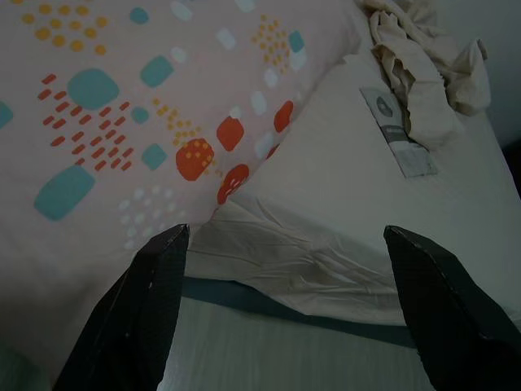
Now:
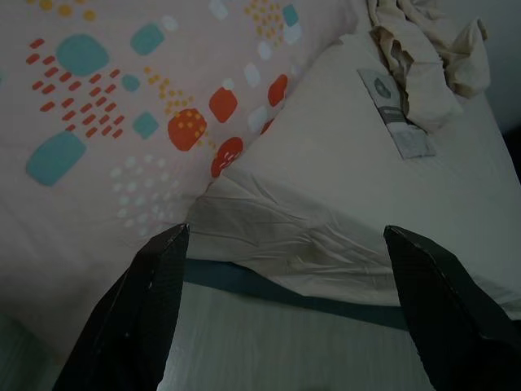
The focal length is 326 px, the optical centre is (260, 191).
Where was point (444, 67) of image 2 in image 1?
[445, 85]
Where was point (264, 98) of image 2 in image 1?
[271, 124]
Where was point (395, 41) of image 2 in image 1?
[396, 60]
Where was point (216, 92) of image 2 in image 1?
[224, 121]
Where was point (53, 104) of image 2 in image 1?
[63, 139]
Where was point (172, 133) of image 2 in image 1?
[180, 164]
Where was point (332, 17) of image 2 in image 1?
[336, 41]
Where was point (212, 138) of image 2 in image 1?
[219, 166]
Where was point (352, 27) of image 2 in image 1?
[355, 48]
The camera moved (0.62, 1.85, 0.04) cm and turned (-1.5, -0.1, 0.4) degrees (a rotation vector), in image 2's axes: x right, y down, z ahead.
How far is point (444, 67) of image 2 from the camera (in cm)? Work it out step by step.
Match in image 1: (445, 85)
Lens distortion: small
Corrected for the turn = (445, 85) rotated by (1.5, 0.1, -0.4) degrees = (447, 74)
Disparity in y = 74 - 67 = 7 px, too small to triangulate
Estimated depth: about 77.0 cm
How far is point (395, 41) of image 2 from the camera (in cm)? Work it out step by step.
Match in image 1: (396, 60)
Lens distortion: small
Corrected for the turn = (396, 60) rotated by (1.5, 0.1, -0.4) degrees = (397, 49)
Disparity in y = 49 - 41 = 8 px, too small to triangulate
Estimated depth: about 73.8 cm
